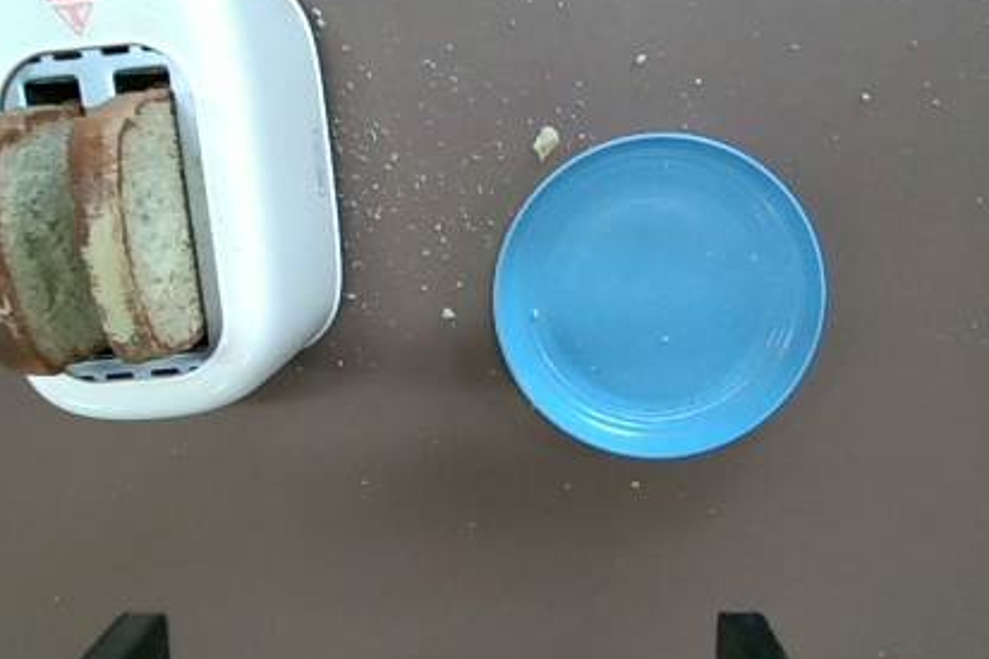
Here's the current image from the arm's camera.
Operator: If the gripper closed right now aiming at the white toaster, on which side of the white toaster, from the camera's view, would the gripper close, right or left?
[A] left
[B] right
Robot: [B] right
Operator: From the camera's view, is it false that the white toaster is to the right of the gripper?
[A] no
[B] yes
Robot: [B] yes
